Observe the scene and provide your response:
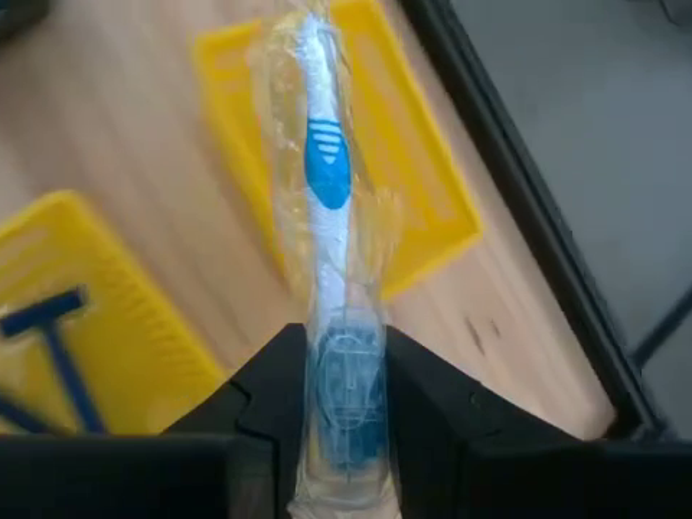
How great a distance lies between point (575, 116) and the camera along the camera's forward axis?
1752 mm

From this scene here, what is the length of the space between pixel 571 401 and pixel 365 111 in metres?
0.264

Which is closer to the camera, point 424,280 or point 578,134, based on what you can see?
point 424,280

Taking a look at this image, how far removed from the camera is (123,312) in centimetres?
22.6

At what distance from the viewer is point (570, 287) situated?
0.364 metres

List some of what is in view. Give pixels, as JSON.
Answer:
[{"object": "clear-wrapped white-and-blue toothbrush", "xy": [329, 229]}]

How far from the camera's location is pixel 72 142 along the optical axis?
0.232 meters

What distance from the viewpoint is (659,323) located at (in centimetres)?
181.3

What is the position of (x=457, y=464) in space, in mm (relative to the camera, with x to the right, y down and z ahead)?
(15, 27, 63)

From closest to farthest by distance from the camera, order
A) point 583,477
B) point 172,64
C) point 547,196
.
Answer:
point 583,477 → point 172,64 → point 547,196

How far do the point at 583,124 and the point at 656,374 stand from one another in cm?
93.3

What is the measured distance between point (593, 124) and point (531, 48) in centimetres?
36.7

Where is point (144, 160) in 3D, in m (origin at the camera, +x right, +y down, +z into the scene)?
(-0.110, -0.054, 0.248)

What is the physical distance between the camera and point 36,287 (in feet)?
0.682

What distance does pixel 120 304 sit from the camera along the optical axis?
22.4cm

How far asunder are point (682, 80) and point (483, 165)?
2.249 m

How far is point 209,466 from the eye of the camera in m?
0.033
